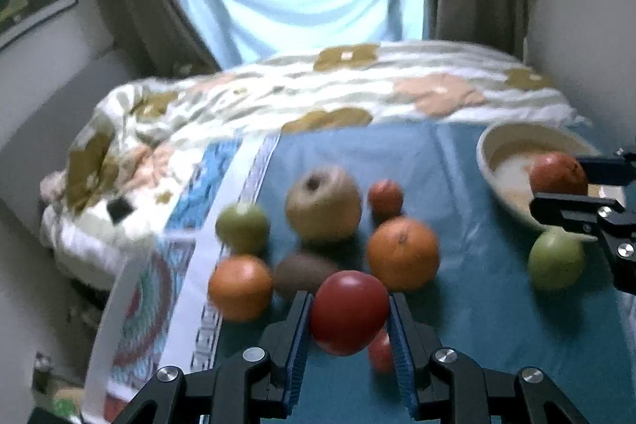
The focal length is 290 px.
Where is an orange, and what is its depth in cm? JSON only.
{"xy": [403, 249], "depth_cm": 21.6}
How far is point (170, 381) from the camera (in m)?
0.059
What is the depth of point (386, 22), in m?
1.281
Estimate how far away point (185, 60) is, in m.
1.290
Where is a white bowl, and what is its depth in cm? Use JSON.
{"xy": [508, 146], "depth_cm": 33.5}
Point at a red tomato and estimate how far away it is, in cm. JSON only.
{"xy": [351, 303], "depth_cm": 10.4}
